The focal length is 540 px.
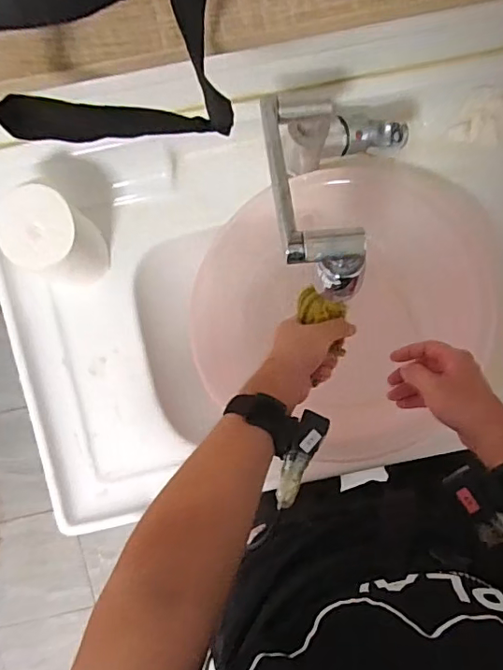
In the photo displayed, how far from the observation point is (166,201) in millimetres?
733

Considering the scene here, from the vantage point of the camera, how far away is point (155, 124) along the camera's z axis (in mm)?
371

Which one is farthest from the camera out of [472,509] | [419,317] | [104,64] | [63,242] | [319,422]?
[419,317]

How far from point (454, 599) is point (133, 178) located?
60.1 cm

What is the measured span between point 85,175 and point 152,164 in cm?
8.2

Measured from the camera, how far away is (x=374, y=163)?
71.2 cm

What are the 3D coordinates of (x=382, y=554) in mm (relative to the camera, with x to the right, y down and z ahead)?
(126, 211, 482)

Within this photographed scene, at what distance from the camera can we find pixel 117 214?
0.724m

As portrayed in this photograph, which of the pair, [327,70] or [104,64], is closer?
[104,64]

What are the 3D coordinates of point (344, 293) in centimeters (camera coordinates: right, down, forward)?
(9.1, -3.8, 52.4)

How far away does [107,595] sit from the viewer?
38.8 cm

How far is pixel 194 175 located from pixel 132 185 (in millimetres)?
79

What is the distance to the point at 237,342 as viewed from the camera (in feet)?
2.438

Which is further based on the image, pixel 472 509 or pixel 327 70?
pixel 327 70

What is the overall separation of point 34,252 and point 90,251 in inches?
4.89

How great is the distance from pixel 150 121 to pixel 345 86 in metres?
0.377

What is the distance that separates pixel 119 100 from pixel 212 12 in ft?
1.074

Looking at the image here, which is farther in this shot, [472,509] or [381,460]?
[381,460]

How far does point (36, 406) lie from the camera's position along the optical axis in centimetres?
69.8

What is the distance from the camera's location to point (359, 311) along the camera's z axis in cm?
76.1

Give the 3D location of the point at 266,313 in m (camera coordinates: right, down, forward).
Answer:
(0.024, -0.027, 0.771)

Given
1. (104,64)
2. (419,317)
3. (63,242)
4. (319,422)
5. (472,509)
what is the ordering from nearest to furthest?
1. (104,64)
2. (472,509)
3. (319,422)
4. (63,242)
5. (419,317)

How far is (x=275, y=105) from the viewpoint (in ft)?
1.831
